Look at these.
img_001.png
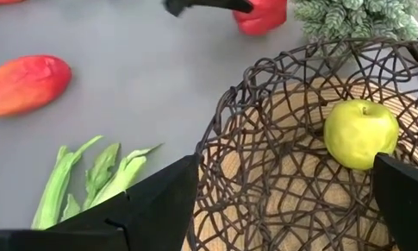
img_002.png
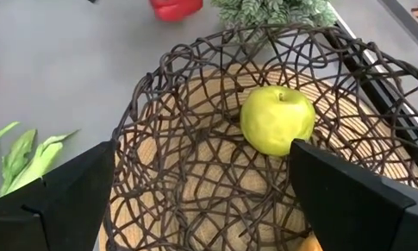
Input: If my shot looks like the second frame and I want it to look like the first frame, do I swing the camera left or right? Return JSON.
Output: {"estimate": "left"}
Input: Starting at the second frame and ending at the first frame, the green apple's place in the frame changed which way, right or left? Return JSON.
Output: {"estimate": "right"}
